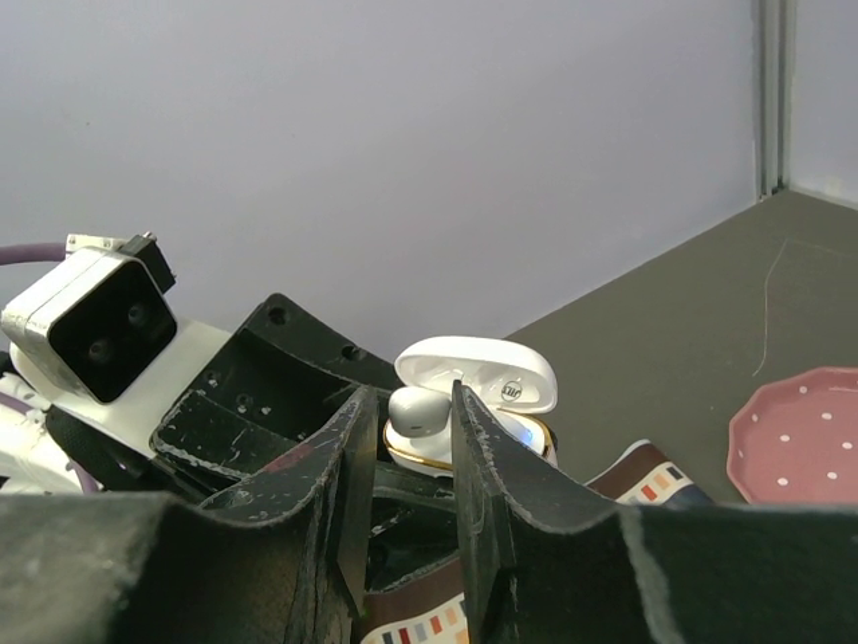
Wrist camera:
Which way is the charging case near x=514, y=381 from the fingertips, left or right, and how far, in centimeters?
Right: 2.9 cm.
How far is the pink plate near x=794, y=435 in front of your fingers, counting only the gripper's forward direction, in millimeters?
129 mm.
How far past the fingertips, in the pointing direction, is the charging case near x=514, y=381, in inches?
0.3 in.
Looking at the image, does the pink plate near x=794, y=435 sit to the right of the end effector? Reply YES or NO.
YES.
